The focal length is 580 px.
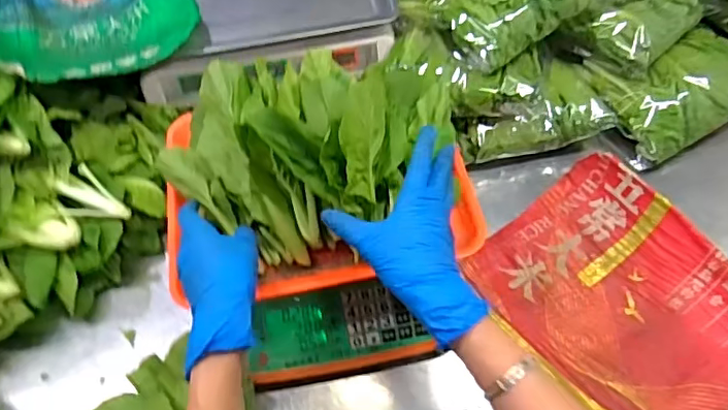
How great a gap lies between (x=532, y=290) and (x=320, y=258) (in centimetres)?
24.9

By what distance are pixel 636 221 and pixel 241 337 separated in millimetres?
463

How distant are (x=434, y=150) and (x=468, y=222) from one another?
8.8 centimetres

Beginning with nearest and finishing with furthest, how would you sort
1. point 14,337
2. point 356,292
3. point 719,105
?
1. point 356,292
2. point 14,337
3. point 719,105

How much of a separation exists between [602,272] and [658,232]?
72mm

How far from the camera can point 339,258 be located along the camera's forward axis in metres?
0.565

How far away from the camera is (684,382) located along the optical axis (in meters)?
0.579

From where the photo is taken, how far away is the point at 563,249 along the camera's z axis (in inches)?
26.55

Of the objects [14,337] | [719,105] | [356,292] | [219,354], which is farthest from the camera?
[719,105]

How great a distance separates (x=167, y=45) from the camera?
0.679m

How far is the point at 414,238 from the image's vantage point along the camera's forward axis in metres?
0.463

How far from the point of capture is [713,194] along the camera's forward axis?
0.739 m

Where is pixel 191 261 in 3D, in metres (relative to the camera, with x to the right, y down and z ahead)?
(-0.141, 0.046, 0.473)

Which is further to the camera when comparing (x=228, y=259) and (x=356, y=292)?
(x=356, y=292)

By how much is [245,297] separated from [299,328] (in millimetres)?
159

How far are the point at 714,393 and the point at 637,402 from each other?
7.0 centimetres

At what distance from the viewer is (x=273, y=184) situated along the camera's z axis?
520mm

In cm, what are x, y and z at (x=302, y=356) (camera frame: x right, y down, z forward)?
(-6.3, 15.4, 59.3)

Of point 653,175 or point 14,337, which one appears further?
point 653,175

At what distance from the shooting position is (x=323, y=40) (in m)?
0.766

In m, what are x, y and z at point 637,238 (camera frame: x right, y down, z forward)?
(0.305, 0.037, 0.655)

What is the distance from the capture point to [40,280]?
0.631m

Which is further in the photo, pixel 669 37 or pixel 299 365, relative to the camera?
pixel 669 37
